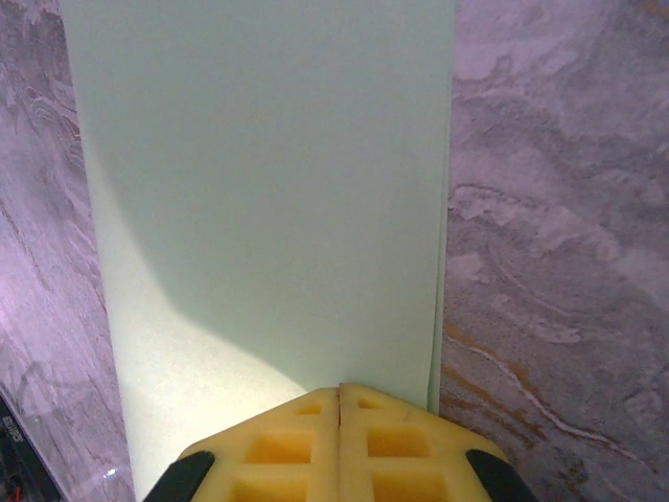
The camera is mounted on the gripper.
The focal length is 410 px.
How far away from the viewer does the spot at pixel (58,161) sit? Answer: 191 mm
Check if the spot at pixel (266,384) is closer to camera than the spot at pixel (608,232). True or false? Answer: False
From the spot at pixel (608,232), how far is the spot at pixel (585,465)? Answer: 37 mm
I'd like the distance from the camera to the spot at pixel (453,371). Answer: 76 mm
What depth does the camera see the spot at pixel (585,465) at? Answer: 64 mm
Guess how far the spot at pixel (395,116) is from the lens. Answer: 74 mm
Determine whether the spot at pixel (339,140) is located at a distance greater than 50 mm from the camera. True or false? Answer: True
